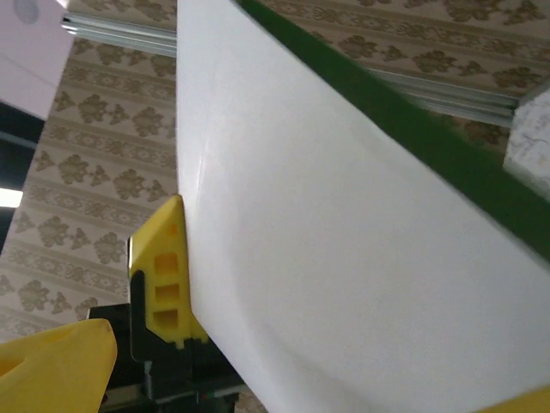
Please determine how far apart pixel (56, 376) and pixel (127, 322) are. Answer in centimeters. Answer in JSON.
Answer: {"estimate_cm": 12.1}
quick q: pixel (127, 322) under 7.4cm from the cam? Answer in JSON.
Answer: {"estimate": false}
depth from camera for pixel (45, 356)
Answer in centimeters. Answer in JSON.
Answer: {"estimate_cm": 7.0}
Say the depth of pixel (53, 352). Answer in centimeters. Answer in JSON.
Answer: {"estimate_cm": 7.2}
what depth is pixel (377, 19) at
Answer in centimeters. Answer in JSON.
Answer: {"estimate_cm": 52.5}
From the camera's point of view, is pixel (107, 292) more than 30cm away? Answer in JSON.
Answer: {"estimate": true}
